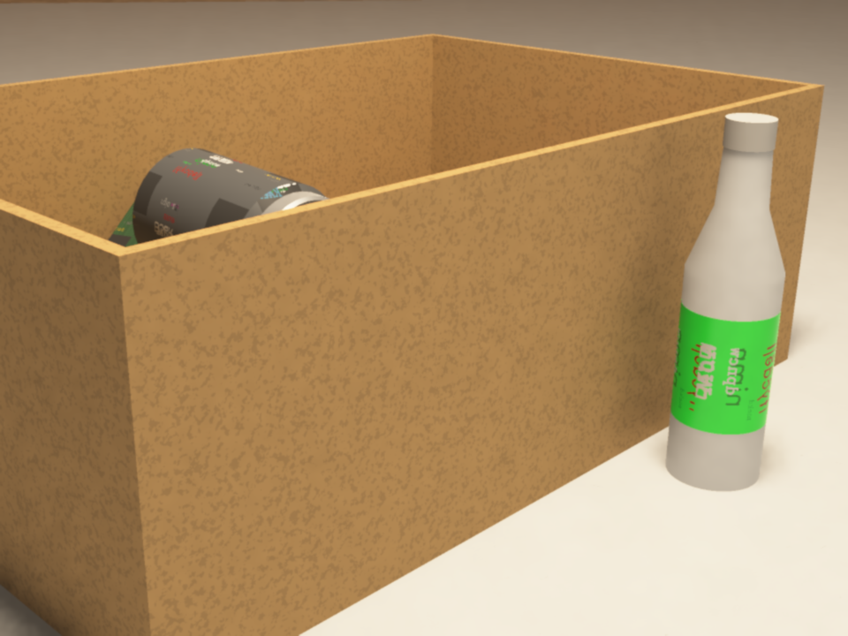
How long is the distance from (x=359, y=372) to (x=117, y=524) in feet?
0.444

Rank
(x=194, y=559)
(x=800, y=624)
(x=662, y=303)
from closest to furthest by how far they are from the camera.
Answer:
(x=194, y=559) → (x=800, y=624) → (x=662, y=303)

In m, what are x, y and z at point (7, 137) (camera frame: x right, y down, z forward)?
(-0.295, -0.128, 0.820)

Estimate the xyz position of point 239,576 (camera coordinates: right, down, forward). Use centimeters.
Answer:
(-8.7, 12.2, 54.4)

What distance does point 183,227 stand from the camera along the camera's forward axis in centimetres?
69.7

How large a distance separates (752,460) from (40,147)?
0.542m

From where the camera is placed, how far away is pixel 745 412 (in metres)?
0.712

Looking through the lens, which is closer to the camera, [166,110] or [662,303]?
[662,303]

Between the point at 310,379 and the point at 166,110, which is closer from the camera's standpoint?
the point at 310,379

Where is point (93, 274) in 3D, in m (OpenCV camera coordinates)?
(-0.134, -0.018, 0.468)

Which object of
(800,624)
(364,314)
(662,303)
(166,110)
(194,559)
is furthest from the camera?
(166,110)

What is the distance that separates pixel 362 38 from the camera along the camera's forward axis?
2786 mm

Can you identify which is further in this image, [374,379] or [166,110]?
[166,110]

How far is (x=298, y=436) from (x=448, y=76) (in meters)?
0.630

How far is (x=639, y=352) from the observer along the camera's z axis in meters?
0.760

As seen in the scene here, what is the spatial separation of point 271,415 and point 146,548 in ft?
0.266

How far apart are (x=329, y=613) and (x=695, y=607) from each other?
0.194 metres

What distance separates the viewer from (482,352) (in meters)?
0.637

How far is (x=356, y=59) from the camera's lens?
3.416 ft

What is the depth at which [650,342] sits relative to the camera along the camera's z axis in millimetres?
768

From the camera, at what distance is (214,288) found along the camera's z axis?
1.604 ft

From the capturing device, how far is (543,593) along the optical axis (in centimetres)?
62.3

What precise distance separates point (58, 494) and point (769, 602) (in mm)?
370
